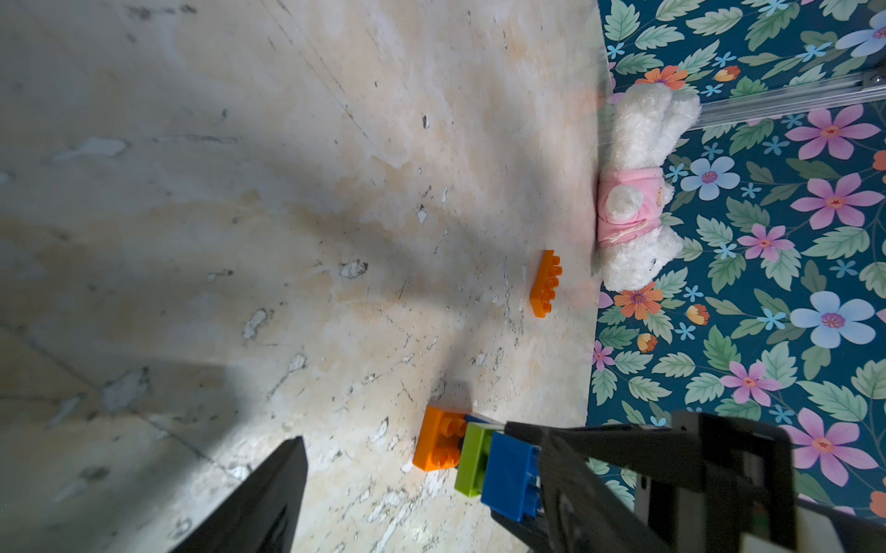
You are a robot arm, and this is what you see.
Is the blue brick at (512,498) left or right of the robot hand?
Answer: right
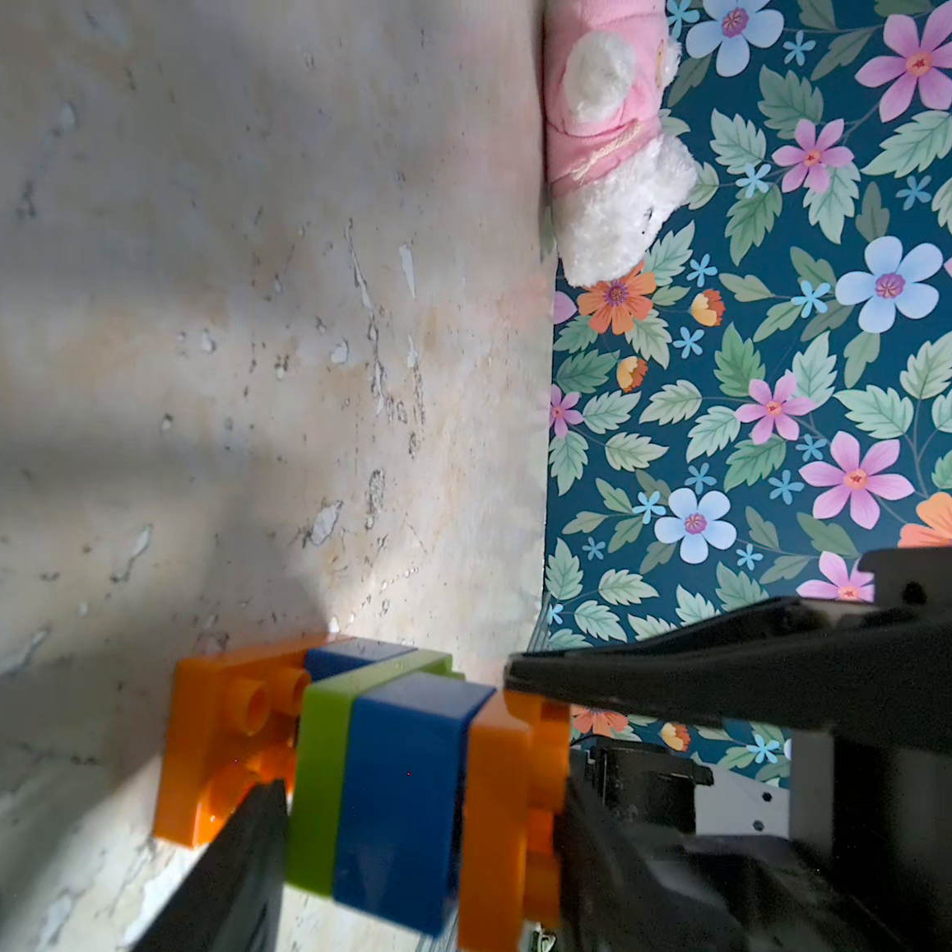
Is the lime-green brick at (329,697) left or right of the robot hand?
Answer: left
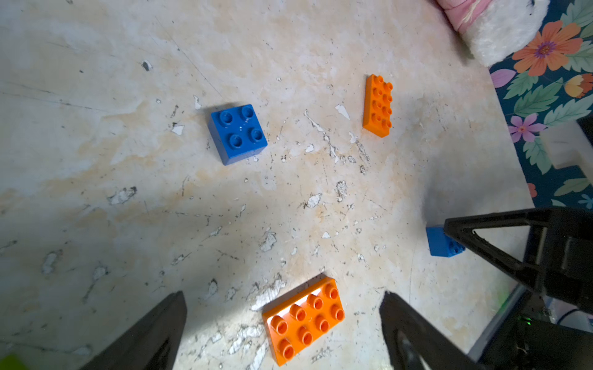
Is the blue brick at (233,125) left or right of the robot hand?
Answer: left
